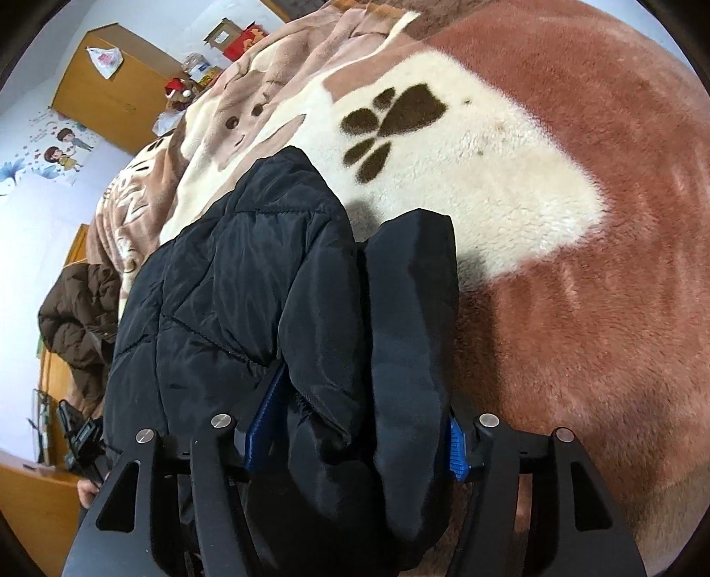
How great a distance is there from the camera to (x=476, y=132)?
15.7 centimetres

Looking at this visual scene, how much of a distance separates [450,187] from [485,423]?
0.149 metres

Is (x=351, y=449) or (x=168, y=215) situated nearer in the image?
(x=351, y=449)

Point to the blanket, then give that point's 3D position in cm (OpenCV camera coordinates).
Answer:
(578, 266), at (11.6, -1.3, 10.8)

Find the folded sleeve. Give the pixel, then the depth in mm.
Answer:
[413, 319], 85 mm

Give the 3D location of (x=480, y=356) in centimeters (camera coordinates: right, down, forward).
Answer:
(6.9, 3.6, 13.5)

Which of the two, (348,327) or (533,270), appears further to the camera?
(533,270)

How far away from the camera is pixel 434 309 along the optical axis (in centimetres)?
8.7

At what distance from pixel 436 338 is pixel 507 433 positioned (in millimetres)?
37

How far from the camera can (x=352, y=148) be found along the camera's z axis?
0.803ft

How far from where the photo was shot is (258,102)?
464 mm

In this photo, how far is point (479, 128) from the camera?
0.509 feet

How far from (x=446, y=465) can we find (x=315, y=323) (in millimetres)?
62

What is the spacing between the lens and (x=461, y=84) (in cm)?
16.9

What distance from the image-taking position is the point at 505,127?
0.141 m

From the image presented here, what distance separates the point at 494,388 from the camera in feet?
0.404

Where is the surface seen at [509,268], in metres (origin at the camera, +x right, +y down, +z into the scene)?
(0.086, -0.012, 0.136)

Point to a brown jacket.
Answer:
(74,319)

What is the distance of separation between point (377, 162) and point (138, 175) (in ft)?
2.595
